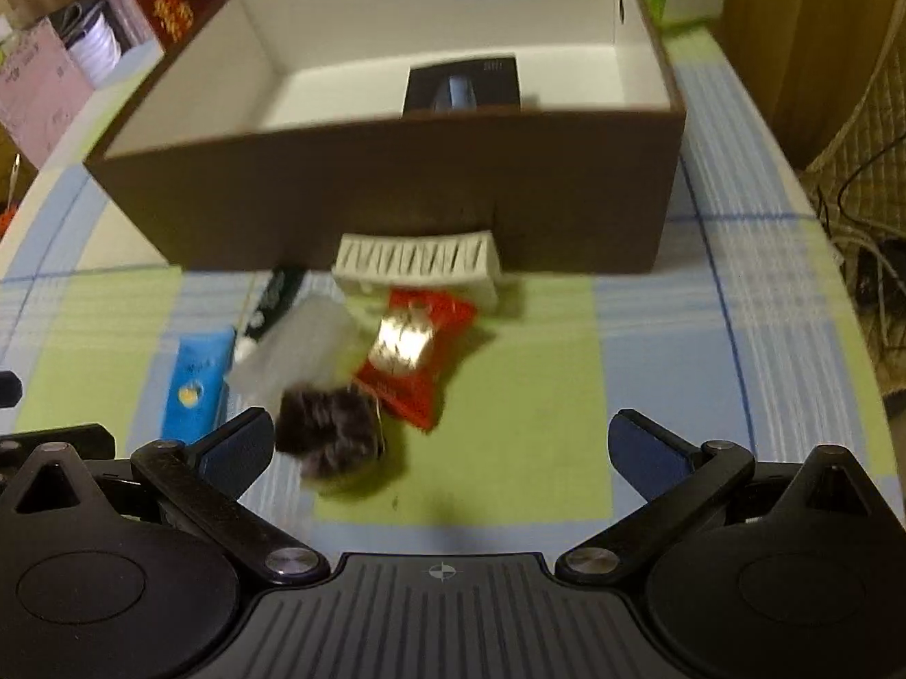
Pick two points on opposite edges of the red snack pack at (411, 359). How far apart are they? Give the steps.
Physical size ≈ 6.5 cm
Edge pixels: (390, 411), (440, 292)
Size in pixels = √((440 − 390)² + (411 − 292)²) = 129 px
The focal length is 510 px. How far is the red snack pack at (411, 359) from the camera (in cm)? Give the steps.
Distance = focal length × physical size / size in pixels = 510 × 6.5 / 129 = 25.7 cm
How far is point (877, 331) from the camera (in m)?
0.506
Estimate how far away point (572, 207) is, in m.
0.239
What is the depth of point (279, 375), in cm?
25.2
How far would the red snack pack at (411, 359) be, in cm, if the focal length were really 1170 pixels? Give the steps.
Distance = focal length × physical size / size in pixels = 1170 × 6.5 / 129 = 59.0 cm
